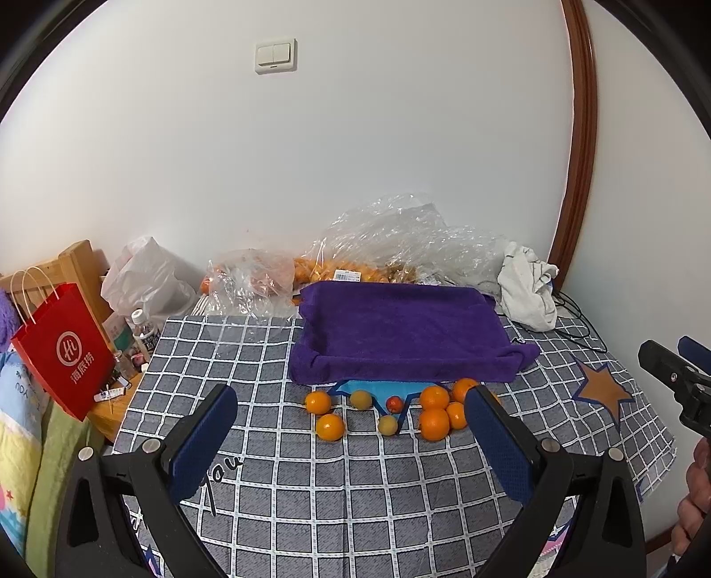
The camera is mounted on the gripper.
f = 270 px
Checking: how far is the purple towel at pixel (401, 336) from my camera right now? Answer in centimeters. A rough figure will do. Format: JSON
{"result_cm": 46}

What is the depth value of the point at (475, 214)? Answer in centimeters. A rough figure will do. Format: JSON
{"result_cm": 61}

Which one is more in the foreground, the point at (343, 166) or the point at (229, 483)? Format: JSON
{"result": "point at (229, 483)"}

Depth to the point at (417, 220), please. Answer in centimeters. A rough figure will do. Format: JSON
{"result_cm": 60}

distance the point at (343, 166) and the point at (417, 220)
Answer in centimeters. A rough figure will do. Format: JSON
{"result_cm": 21}

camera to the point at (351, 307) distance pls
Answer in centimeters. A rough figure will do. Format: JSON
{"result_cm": 51}

